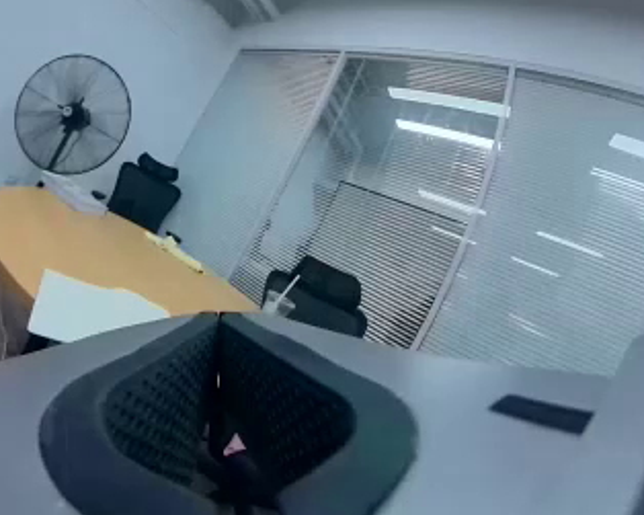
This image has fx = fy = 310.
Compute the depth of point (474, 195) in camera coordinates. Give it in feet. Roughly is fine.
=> 5
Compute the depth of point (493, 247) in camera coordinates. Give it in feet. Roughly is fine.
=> 5
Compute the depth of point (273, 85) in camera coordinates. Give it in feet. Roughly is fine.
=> 7
